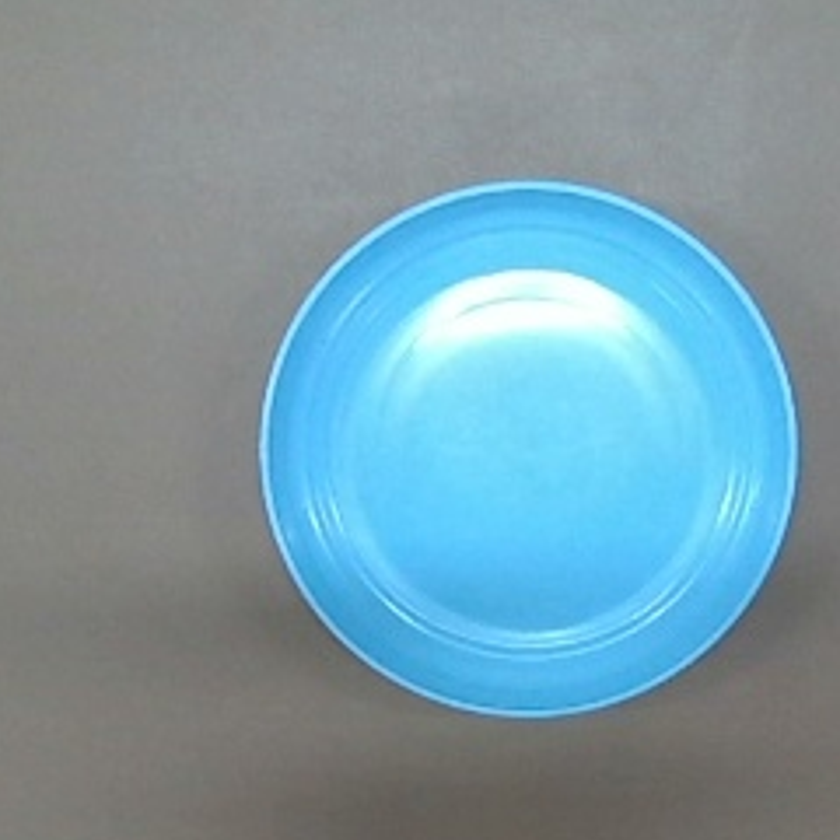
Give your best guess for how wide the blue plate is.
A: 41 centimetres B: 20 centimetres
B: 20 centimetres
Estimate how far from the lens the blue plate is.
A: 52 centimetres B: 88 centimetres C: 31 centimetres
A: 52 centimetres
